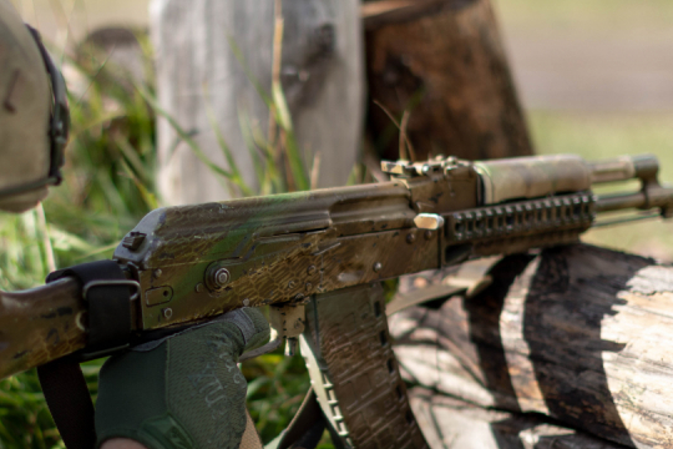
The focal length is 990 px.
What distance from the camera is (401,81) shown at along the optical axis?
4538mm

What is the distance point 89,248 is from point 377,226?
1322 millimetres

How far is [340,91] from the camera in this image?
13.1ft

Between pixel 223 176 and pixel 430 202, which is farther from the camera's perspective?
pixel 223 176

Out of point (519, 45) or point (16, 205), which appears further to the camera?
point (519, 45)

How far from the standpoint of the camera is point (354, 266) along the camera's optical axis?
2.90 meters

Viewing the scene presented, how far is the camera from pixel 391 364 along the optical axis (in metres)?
3.04

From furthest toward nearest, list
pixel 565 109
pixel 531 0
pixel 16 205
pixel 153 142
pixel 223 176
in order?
pixel 531 0
pixel 565 109
pixel 153 142
pixel 223 176
pixel 16 205

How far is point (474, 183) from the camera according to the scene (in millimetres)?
3201

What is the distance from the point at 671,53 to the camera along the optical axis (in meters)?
20.4

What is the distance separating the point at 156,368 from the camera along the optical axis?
2.12 metres

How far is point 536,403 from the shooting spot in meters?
3.15

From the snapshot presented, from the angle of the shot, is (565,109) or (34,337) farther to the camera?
(565,109)

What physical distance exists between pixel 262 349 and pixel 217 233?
36 centimetres

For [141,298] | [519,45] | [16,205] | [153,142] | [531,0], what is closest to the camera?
[16,205]

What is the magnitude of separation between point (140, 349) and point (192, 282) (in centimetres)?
28

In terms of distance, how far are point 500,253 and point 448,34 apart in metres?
1.56

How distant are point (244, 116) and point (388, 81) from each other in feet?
2.89

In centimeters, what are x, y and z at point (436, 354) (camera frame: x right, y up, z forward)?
(35, -46, 351)

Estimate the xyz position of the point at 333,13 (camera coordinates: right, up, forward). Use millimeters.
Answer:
(-19, 806, 3885)

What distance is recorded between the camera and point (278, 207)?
2.66 meters

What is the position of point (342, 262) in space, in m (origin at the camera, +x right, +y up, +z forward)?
(0.01, -0.11, 2.87)

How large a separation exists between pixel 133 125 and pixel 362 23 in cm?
111
